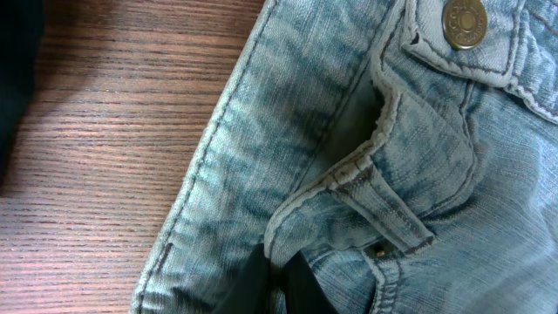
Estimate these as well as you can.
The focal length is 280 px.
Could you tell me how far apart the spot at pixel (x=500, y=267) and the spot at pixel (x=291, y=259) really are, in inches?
About 5.1 inches
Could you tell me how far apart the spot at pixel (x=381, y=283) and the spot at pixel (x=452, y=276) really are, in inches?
About 1.6 inches
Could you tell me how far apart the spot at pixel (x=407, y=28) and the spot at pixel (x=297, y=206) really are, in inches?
About 2.9 inches
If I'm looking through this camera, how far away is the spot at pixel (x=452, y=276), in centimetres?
About 13.6 centimetres
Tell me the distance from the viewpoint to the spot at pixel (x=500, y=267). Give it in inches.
About 5.6 inches
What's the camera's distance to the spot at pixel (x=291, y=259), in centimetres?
About 7.9 centimetres
